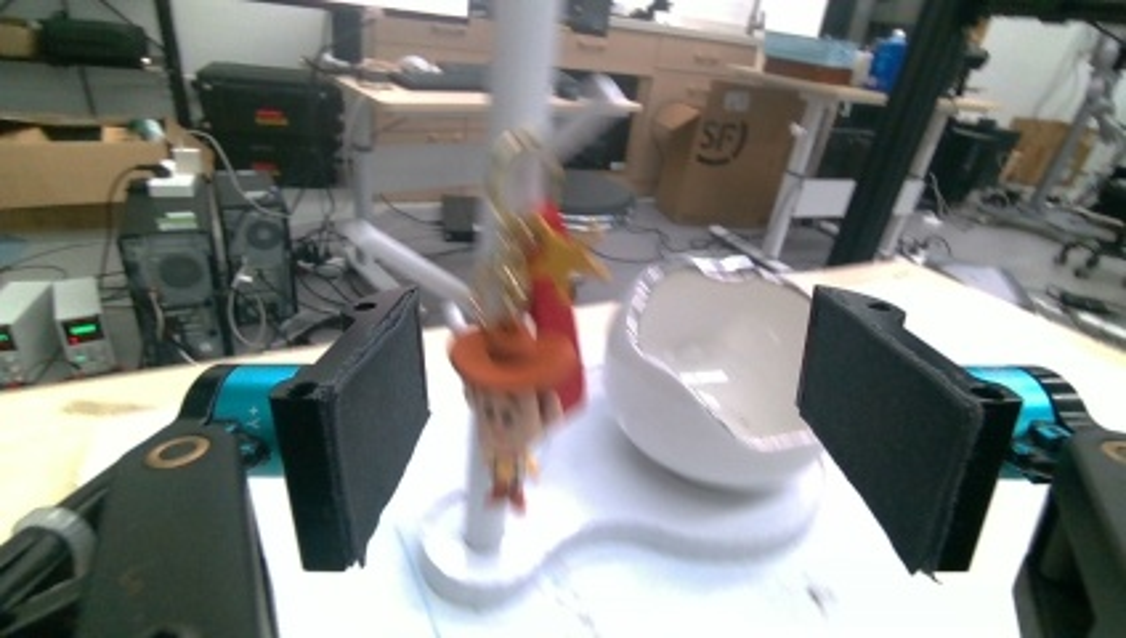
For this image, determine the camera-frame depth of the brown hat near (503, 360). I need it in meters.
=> 0.19
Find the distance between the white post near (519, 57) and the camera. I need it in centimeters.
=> 17
